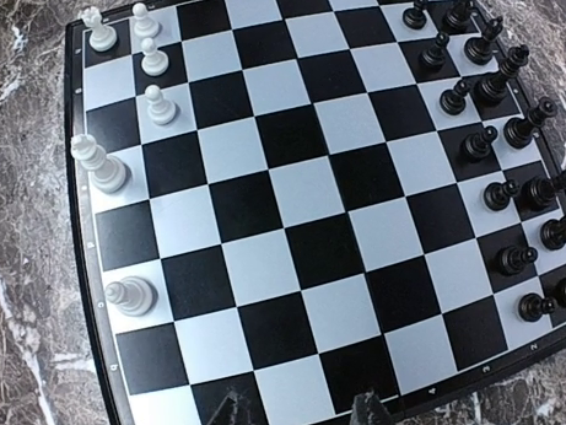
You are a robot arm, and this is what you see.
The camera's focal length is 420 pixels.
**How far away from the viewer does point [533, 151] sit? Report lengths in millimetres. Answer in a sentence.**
From the lens, point [533, 151] is about 220 millimetres away.

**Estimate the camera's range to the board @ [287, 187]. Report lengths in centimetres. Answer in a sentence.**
The distance from the camera to the board @ [287, 187] is 21.2 centimetres.

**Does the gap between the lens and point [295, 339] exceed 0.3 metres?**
No.

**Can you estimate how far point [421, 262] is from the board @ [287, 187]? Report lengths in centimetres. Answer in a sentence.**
Taking depth into account, the board @ [287, 187] and point [421, 262] are 7.8 centimetres apart.

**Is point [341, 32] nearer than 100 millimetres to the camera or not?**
No.

